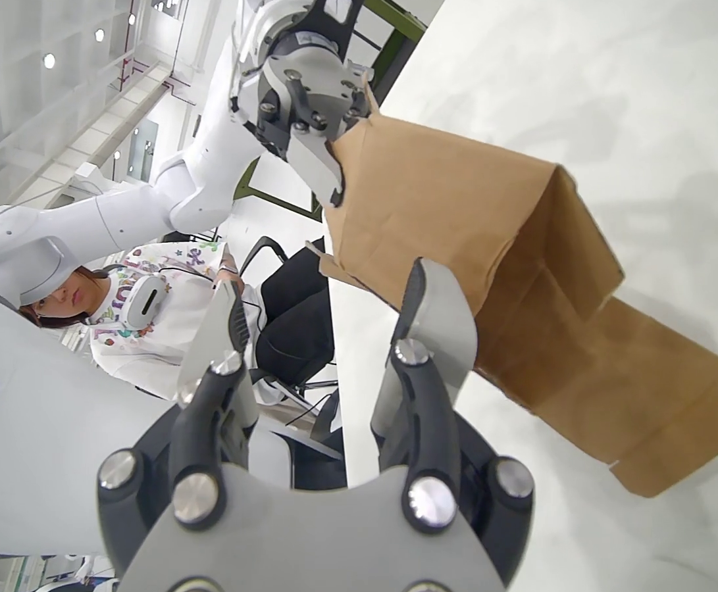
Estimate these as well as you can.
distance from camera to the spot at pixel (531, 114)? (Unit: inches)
10.9
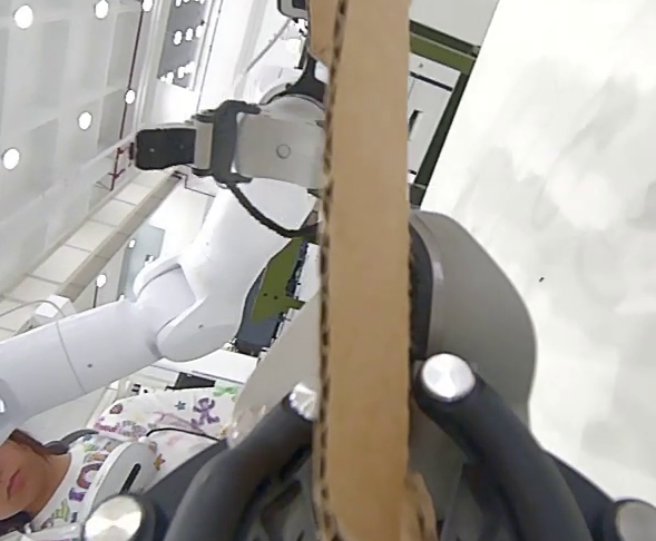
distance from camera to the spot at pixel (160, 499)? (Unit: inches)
3.3
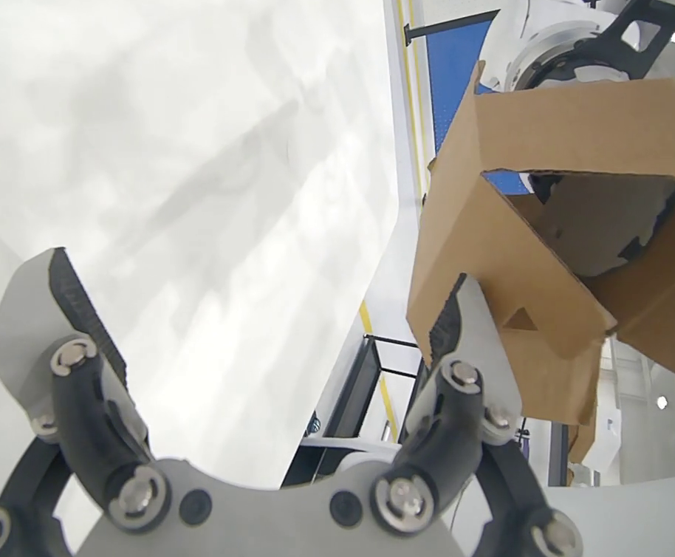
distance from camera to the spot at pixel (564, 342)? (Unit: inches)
5.2
